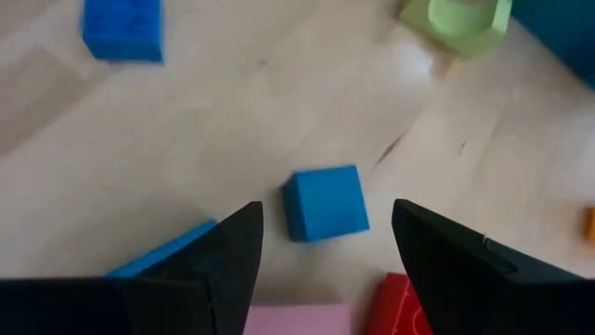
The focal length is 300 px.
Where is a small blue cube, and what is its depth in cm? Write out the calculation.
Location: (323, 194)
Endpoints: (317, 169), (330, 237)
Size in pixels = √((330 − 317)² + (237 − 169)²) = 69 px
Physical size ≈ 2.9 cm
Distance = focal length × physical size / size in pixels = 300 × 2.9 / 69 = 12.6 cm
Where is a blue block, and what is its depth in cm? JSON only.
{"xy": [123, 32], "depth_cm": 13.7}
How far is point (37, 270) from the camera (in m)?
0.123
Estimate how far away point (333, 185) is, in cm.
13.1
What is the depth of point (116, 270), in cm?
12.3
